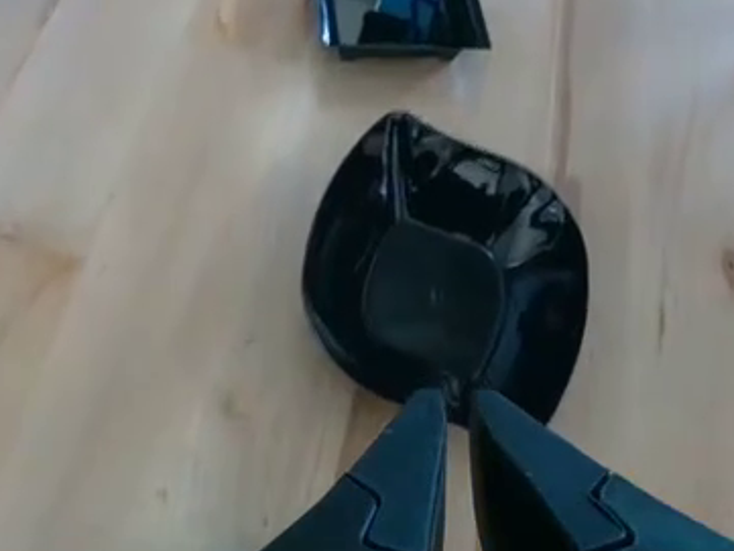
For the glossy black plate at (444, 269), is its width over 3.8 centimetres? yes
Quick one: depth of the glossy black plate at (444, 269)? About 21.0 centimetres.
